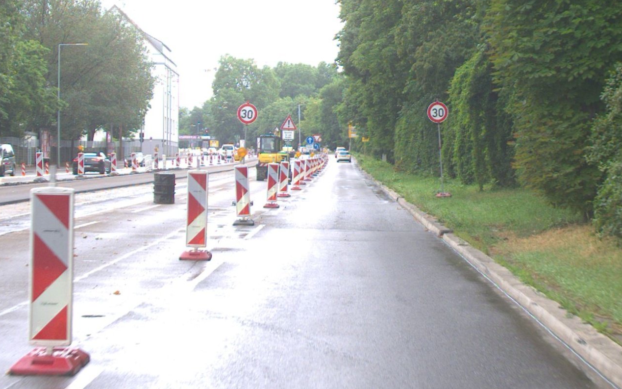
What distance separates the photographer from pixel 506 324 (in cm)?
1459

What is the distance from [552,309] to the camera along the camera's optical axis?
15.5 meters

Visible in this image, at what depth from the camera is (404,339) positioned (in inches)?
518

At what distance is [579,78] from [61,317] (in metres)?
15.6

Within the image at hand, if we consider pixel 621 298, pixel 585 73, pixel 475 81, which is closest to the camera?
pixel 621 298

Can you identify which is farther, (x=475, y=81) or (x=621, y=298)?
(x=475, y=81)

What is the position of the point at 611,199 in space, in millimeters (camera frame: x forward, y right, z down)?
(24111, 4338, 68)

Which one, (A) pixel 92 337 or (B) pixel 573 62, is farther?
(B) pixel 573 62

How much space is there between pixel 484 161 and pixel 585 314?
49675 millimetres

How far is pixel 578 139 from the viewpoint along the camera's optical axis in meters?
25.6

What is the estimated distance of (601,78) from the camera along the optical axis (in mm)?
25927

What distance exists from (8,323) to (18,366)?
9.49 ft

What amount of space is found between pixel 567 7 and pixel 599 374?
49.7 ft

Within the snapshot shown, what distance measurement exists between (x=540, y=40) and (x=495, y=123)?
26890 millimetres

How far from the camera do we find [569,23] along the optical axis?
25.5m

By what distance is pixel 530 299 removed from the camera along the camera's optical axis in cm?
1747

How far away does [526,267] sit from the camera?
19.8 meters

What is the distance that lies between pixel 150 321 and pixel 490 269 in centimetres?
815

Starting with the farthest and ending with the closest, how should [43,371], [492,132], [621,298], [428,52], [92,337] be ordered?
[428,52]
[492,132]
[621,298]
[92,337]
[43,371]

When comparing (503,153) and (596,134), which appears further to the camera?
(503,153)

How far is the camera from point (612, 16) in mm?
24904

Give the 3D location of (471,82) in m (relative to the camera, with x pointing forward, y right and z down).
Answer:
(64.47, 6.19, -4.28)

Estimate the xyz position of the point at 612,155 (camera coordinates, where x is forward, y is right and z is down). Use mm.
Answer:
(24471, 4413, -573)
